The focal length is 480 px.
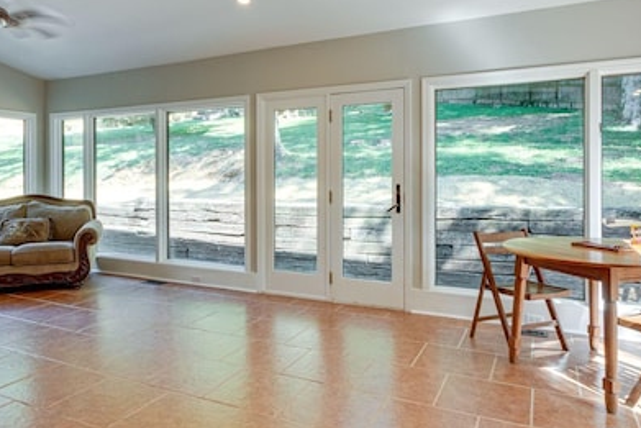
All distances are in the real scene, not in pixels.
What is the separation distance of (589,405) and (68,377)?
297 cm

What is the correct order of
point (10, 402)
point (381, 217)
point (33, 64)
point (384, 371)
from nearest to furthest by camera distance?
1. point (10, 402)
2. point (384, 371)
3. point (381, 217)
4. point (33, 64)

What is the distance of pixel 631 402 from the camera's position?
266 cm

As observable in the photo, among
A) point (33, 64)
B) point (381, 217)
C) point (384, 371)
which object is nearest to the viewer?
point (384, 371)

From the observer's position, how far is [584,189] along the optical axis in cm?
386

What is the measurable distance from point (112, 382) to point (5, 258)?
295 centimetres

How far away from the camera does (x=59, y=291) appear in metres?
5.09

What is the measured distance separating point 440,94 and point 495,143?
64 cm

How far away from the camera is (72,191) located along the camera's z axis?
6378 mm

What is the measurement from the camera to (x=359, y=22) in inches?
165

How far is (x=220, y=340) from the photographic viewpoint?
3633 mm

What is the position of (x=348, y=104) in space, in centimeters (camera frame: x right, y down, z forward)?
(26, -106, 456)

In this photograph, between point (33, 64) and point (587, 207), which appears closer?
point (587, 207)

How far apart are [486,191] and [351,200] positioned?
121cm

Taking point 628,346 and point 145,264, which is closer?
point 628,346

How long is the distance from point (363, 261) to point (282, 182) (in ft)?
3.79

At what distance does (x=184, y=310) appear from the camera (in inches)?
174

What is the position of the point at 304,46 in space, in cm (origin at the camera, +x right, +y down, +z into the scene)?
(-17, -168, 470)

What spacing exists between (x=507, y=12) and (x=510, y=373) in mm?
2740

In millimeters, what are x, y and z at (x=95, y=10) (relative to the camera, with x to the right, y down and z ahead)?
(-2077, -1881, 4213)

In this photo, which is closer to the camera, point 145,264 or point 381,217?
point 381,217

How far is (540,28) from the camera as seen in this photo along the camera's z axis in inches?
149

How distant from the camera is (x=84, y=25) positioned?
14.9 feet
